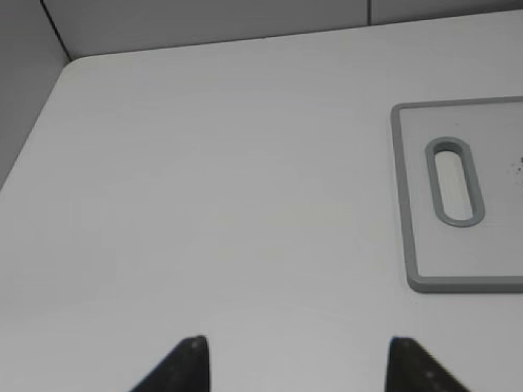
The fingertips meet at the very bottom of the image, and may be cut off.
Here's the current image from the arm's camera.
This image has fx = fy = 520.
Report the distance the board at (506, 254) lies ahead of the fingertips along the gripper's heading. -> 270 millimetres
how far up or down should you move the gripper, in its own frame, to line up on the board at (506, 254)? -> 80 millimetres down
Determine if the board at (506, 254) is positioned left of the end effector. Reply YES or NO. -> NO
